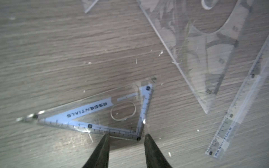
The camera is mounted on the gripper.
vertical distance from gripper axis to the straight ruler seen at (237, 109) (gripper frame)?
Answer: 1.4 cm up
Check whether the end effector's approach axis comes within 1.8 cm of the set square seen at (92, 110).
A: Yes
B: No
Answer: B
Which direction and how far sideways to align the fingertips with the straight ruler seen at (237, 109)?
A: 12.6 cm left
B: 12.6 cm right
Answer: B
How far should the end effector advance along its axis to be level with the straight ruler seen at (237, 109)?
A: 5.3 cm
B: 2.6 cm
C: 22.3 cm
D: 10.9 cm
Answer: B
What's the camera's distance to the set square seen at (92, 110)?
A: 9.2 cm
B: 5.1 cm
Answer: A
